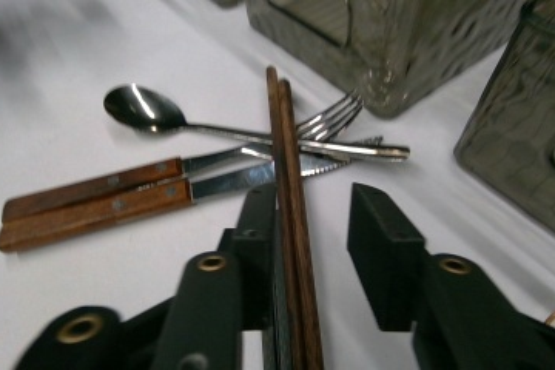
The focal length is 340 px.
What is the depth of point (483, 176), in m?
0.16
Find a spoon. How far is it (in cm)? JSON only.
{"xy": [136, 105], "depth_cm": 20.8}
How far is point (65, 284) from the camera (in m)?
0.16
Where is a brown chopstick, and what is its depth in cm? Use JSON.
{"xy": [298, 259], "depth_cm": 14.3}
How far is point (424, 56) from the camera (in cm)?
16.7
